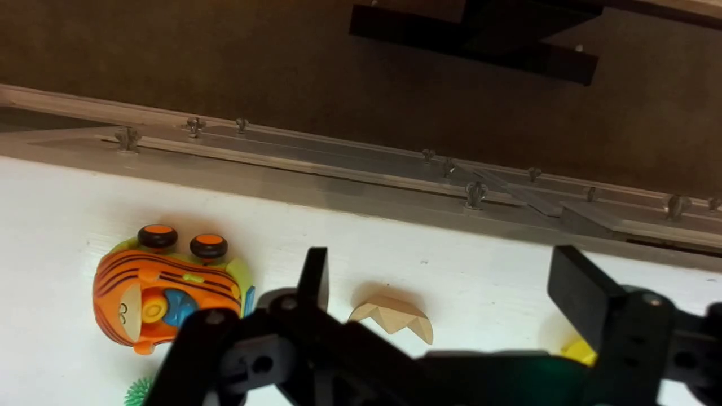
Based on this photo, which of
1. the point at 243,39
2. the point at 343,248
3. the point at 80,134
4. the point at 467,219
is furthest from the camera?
the point at 243,39

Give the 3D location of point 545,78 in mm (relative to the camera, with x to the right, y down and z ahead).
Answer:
(491, -343, 1114)

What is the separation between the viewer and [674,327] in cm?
10.6

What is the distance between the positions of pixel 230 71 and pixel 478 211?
92.7 cm

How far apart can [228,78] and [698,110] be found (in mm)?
1284

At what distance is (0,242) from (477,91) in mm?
1054

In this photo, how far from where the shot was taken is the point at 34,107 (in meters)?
1.093

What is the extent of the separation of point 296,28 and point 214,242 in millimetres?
925

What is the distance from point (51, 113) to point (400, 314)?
1.153m

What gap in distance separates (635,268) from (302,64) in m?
0.982

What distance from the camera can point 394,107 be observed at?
1.157m

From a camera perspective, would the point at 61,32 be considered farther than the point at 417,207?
Yes

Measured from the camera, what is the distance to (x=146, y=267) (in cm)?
30.6

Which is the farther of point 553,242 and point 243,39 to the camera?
point 243,39

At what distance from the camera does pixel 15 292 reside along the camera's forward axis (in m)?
0.373

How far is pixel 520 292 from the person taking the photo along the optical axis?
36.2cm

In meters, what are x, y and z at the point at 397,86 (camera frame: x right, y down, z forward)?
(0.097, -0.329, 1.140)

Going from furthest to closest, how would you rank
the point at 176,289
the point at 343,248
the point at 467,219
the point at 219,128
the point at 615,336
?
the point at 219,128
the point at 467,219
the point at 343,248
the point at 176,289
the point at 615,336

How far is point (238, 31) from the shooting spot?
1119 mm

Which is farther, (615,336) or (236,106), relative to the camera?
(236,106)

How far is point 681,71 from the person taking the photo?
43.01 inches

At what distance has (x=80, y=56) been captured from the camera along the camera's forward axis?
1.155 metres

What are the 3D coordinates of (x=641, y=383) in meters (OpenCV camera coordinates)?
(0.052, 0.033, 0.077)
